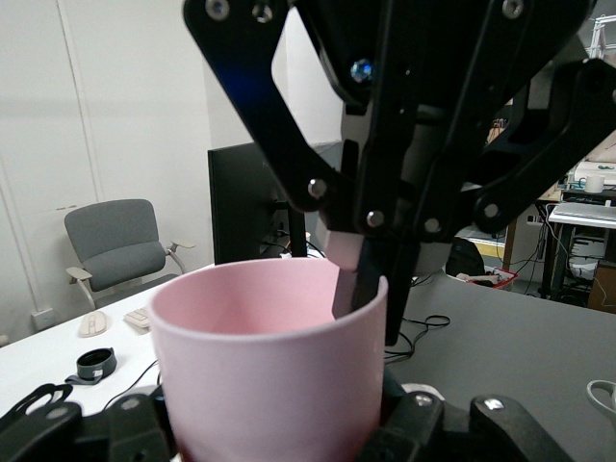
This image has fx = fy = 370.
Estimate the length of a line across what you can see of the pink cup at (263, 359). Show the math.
True size ≈ 5.9 cm
Edges: (160, 359), (382, 359)
Size in the image = 382 - 160 = 222 px
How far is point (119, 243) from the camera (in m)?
1.987
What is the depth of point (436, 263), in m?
0.120
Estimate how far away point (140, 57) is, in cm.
213.2
